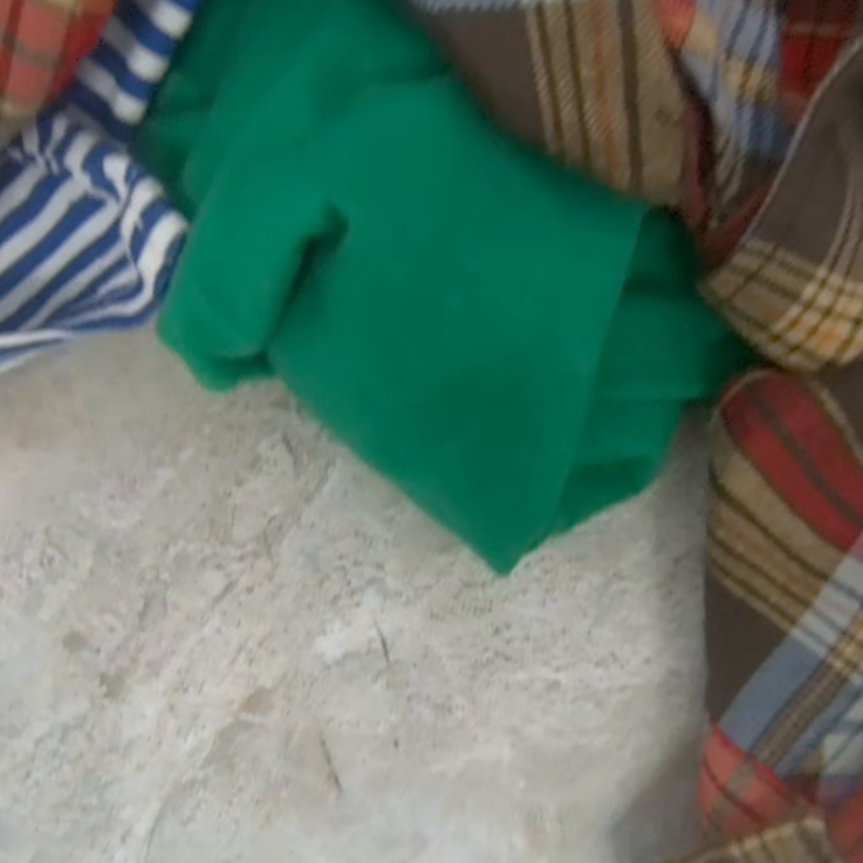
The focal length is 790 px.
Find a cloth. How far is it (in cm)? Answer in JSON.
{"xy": [460, 296], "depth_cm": 14.1}
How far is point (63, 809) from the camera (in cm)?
18.5
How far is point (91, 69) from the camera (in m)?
0.158
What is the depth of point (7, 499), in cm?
19.5
